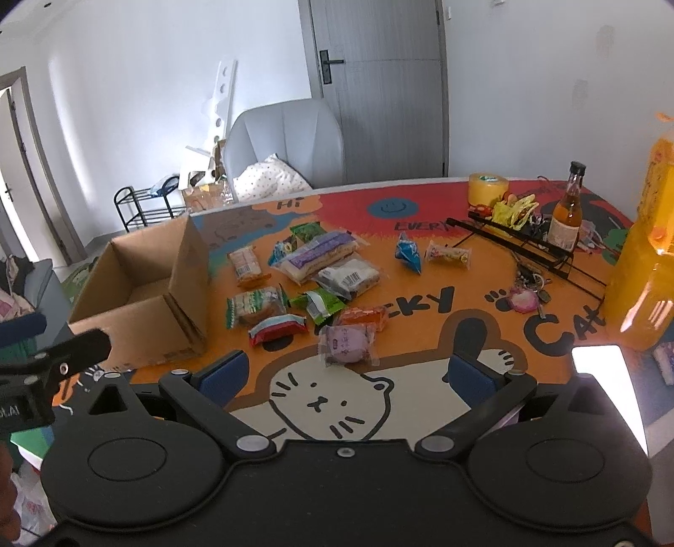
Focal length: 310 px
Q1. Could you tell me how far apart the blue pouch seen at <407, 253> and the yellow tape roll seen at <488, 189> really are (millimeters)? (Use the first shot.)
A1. 240mm

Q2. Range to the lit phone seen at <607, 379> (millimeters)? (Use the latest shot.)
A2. 235mm

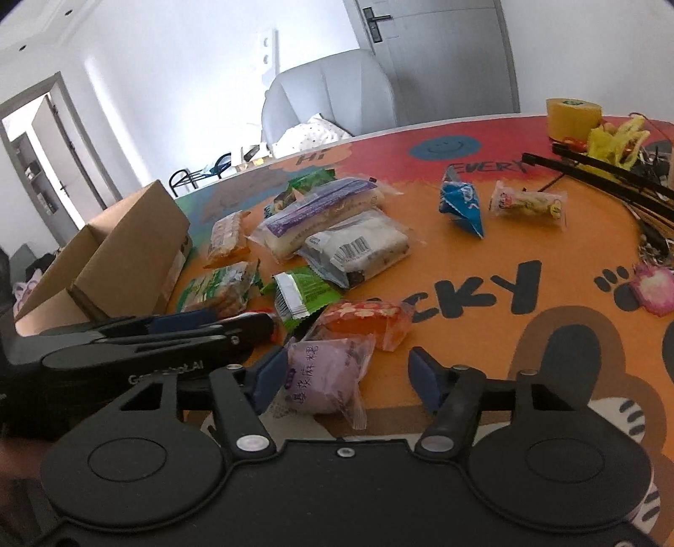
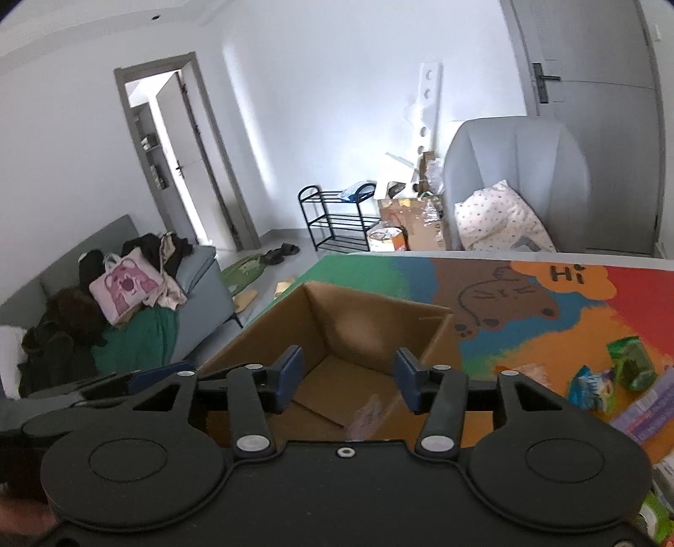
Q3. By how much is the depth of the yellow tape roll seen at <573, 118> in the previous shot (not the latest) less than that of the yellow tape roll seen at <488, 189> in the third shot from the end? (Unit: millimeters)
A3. 248mm

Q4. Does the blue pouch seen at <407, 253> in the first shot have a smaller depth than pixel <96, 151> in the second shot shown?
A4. yep

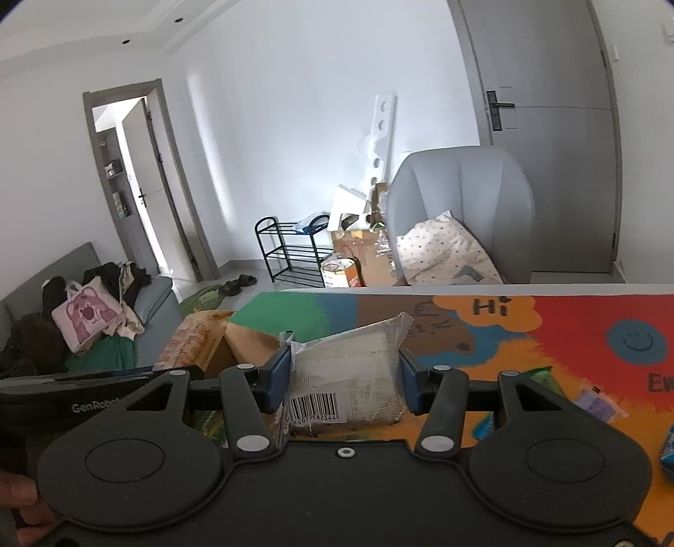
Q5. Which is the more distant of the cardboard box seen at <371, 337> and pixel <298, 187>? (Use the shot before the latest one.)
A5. pixel <298, 187>

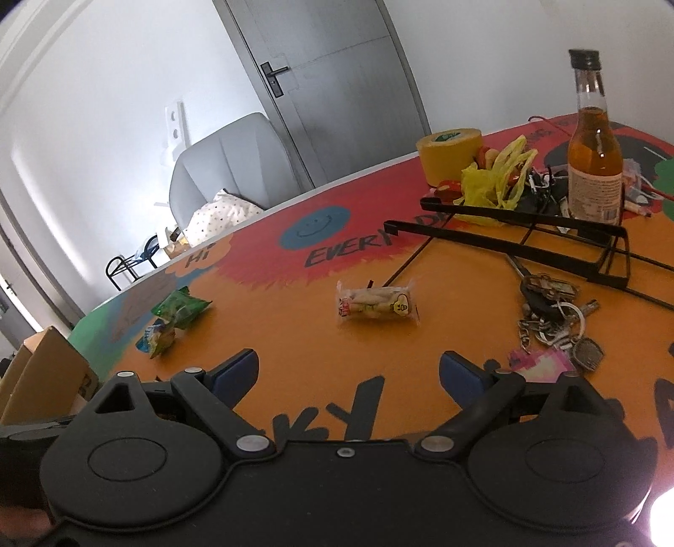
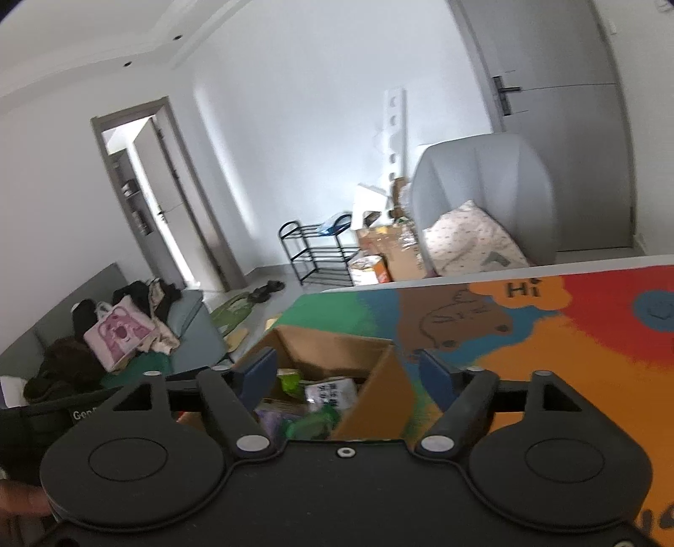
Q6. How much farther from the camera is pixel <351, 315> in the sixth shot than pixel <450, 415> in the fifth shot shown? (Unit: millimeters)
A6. 374mm

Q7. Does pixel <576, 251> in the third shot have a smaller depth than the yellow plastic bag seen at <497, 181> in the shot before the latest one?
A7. nope

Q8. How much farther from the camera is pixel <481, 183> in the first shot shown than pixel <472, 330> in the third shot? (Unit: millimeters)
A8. 184mm

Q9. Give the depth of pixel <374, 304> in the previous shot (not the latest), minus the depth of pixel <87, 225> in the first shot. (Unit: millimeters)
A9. -2014mm

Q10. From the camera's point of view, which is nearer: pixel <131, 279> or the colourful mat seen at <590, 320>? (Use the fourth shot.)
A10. the colourful mat seen at <590, 320>

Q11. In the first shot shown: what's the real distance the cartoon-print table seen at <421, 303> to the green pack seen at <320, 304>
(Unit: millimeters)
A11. 121mm

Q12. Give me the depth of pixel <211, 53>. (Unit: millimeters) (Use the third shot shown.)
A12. 2125mm

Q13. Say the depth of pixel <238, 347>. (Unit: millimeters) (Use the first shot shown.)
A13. 348mm

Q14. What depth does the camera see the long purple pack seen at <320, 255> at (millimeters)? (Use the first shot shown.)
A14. 421mm

